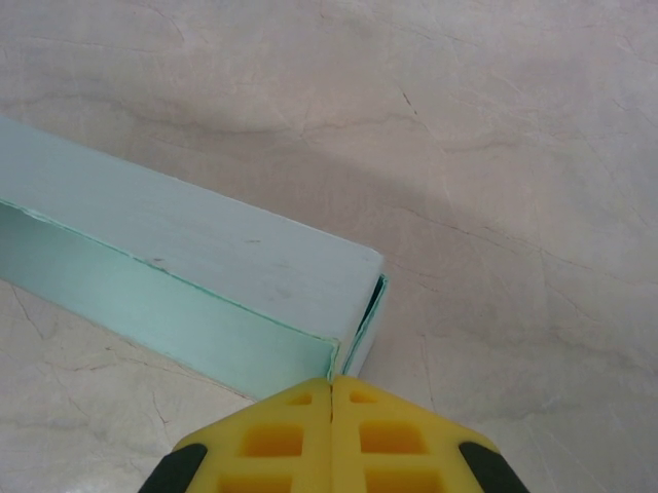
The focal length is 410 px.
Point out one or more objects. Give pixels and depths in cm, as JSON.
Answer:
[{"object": "box", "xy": [185, 267], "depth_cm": 10.0}]

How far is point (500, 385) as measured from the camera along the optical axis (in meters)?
0.186

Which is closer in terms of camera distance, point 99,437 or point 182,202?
point 182,202

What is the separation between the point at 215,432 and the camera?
0.221 ft

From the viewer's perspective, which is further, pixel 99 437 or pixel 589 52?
pixel 589 52

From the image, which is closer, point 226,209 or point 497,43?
point 226,209

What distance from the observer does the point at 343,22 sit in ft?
0.899

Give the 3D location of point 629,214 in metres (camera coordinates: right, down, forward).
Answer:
(0.161, -0.018, 0.210)

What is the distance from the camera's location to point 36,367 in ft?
0.680

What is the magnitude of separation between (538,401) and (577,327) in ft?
0.135

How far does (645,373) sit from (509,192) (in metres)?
0.106

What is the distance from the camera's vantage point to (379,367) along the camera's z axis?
0.194 m

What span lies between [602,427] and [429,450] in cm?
16.5

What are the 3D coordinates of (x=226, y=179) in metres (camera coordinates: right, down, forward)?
(-0.057, -0.040, 0.238)

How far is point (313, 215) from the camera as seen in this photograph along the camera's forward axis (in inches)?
8.86

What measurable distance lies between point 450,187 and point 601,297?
92 mm

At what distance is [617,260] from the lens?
0.202 m

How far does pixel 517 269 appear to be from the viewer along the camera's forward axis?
20.5 cm
